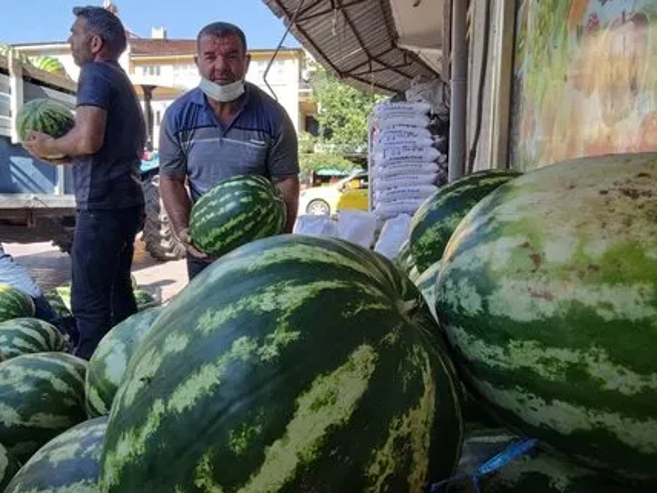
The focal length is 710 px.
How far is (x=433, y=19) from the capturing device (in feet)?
31.5

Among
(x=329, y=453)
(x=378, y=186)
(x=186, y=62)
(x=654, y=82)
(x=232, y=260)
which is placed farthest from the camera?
(x=186, y=62)

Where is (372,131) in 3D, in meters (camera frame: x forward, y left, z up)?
(9.36, -0.57, 1.51)

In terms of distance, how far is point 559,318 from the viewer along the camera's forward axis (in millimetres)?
819

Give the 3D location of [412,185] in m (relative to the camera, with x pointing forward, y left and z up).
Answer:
(6.98, -0.81, 0.60)

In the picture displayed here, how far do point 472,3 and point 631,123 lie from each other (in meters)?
4.23

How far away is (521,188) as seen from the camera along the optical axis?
0.98m

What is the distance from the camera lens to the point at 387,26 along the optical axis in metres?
10.2

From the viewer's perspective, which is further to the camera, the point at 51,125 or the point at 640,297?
the point at 51,125

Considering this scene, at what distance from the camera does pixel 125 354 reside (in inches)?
63.9

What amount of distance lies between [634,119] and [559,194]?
153cm

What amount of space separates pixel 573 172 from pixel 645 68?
1477 millimetres

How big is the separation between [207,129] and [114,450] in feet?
11.0

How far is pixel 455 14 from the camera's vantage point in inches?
279

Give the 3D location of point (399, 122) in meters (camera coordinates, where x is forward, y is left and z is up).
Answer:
(7.34, -0.73, 1.27)

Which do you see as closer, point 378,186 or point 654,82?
point 654,82

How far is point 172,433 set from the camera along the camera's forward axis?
31.9 inches

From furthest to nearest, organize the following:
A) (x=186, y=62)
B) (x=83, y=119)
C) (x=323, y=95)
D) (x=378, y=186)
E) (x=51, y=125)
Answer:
(x=186, y=62), (x=323, y=95), (x=378, y=186), (x=51, y=125), (x=83, y=119)

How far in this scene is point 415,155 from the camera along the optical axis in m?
7.17

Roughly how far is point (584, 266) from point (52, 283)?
369 inches

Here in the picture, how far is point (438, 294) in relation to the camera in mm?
1013

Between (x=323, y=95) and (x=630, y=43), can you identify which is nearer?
(x=630, y=43)

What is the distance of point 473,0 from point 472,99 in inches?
30.8
